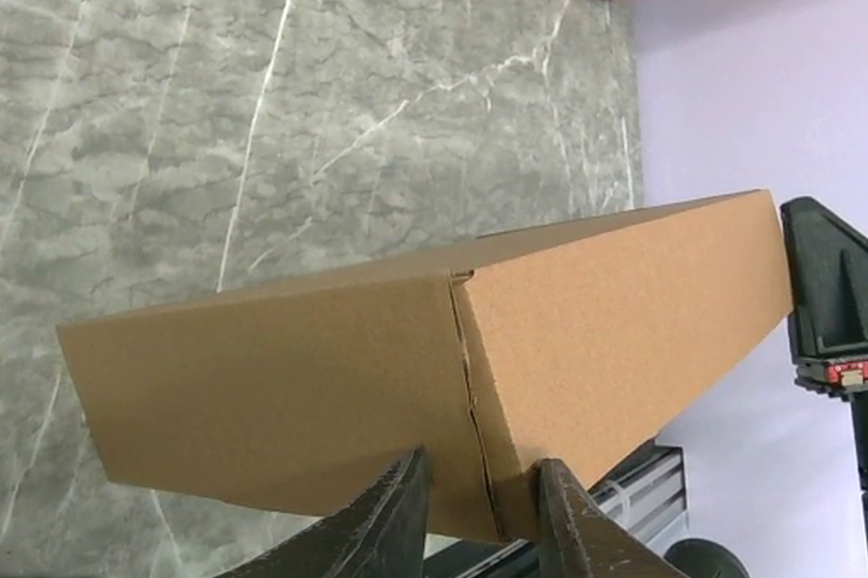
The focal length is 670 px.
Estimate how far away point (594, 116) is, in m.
0.567
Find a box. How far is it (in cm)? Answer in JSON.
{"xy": [512, 350], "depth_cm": 14.0}
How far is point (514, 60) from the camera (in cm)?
46.8
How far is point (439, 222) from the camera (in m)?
0.402
